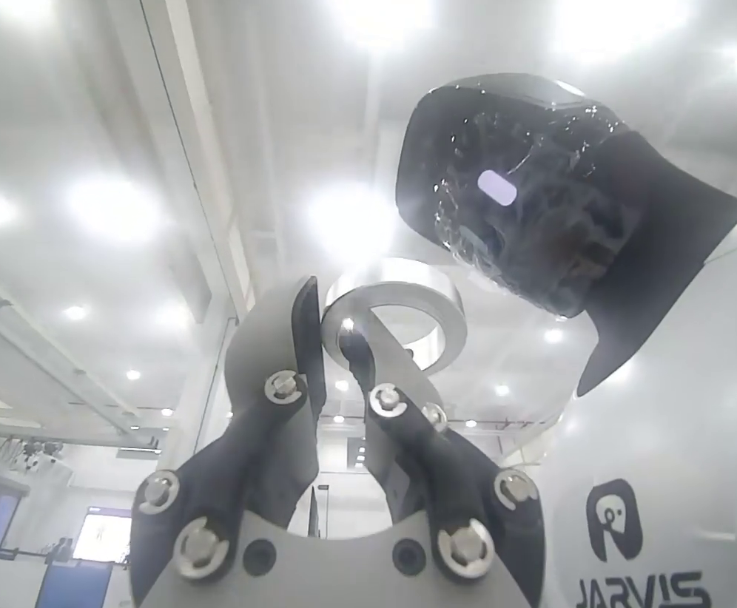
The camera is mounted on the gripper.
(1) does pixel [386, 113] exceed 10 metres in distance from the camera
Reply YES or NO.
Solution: NO.
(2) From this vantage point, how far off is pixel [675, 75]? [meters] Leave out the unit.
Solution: 3.37
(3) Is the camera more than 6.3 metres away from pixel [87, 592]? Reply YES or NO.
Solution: NO.
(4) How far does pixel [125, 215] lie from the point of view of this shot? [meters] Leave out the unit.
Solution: 4.22
